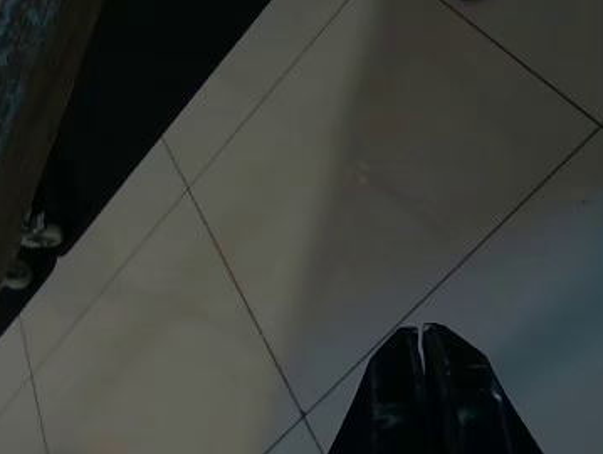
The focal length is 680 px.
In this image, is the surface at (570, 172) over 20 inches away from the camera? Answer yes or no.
Yes
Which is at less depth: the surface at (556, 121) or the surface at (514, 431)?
The surface at (514, 431)
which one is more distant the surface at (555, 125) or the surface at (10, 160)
The surface at (555, 125)
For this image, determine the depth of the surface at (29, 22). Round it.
Approx. 8 inches
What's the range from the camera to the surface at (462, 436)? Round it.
Approx. 3 inches
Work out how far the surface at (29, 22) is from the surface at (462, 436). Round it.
Approx. 7 inches
